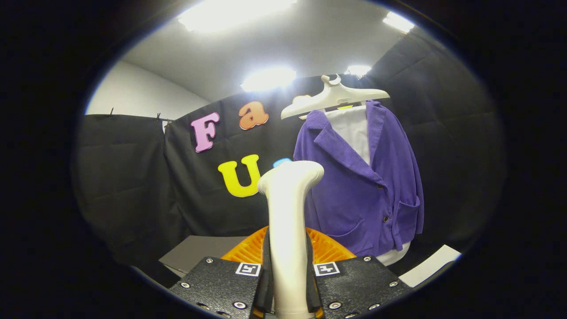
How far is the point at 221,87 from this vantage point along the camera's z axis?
2.42 meters

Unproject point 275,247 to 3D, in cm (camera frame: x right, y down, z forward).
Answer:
(-0.9, 7.2, 9.4)

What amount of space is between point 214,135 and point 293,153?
2.045 ft

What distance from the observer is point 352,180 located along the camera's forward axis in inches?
14.22

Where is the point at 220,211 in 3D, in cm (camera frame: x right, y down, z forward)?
(-48.7, 38.9, 93.9)

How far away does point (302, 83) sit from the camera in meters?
1.06

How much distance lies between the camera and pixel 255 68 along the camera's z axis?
2188 mm

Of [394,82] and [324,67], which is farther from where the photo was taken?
[324,67]

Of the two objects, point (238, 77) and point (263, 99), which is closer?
point (263, 99)

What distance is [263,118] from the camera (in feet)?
3.32

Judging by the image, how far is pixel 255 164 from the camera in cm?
100.0

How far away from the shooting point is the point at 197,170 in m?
0.94

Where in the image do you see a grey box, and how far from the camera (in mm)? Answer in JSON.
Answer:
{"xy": [195, 254], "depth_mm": 371}

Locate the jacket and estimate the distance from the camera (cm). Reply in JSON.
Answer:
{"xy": [363, 185], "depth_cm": 35.4}

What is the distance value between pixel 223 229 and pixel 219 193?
31.9 cm

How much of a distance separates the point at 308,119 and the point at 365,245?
1.595 feet

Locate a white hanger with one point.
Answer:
(334, 95)

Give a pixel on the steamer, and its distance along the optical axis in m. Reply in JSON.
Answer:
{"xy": [288, 212], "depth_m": 0.124}

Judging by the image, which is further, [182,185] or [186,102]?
[186,102]

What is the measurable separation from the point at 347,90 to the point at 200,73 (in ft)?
8.39

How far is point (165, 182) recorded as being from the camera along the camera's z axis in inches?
31.76
